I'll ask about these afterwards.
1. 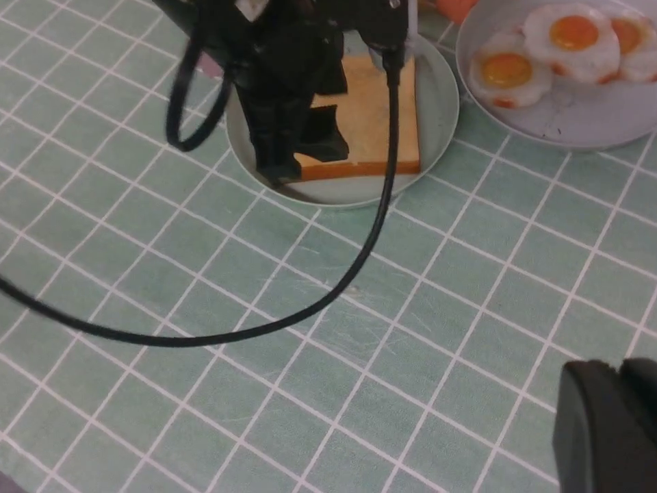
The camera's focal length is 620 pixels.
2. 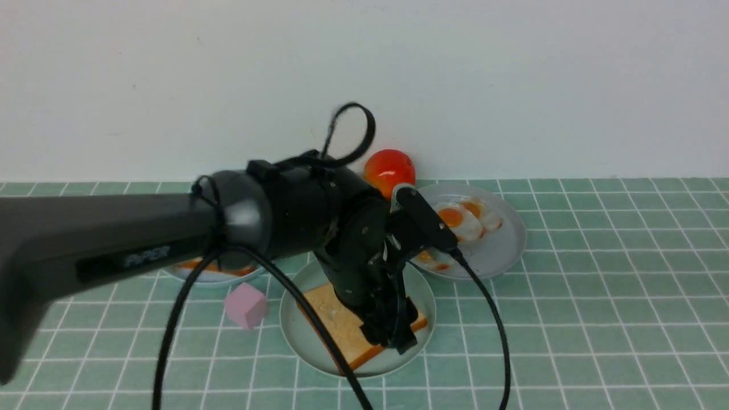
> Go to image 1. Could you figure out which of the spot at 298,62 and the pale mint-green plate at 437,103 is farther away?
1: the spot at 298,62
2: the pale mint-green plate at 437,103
2
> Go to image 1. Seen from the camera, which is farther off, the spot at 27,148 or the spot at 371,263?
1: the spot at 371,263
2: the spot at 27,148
2
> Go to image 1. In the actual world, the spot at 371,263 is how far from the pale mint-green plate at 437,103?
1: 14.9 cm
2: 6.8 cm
1
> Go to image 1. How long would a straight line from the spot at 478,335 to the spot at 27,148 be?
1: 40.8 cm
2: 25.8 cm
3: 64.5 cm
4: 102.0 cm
1
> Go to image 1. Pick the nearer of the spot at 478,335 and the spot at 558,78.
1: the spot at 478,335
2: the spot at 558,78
1
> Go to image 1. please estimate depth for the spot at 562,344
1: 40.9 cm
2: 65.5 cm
1
